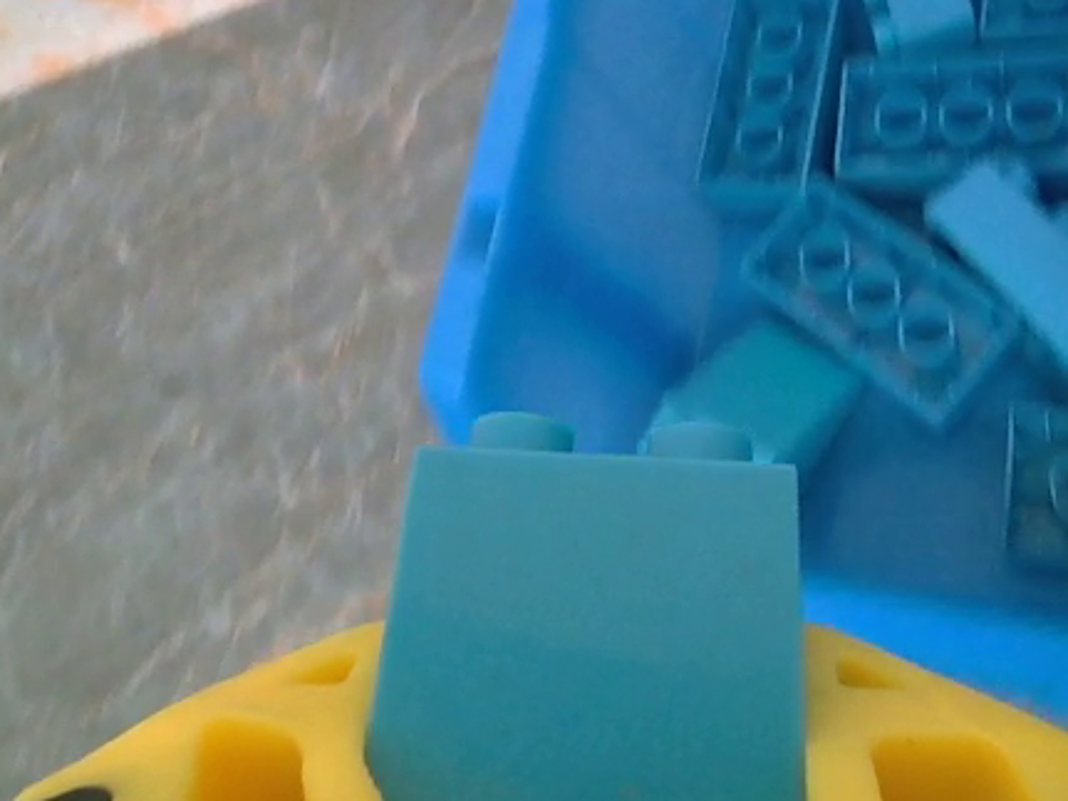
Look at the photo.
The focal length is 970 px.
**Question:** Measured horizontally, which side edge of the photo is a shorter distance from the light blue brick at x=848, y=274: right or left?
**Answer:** right

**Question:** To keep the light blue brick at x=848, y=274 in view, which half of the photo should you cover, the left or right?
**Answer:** left

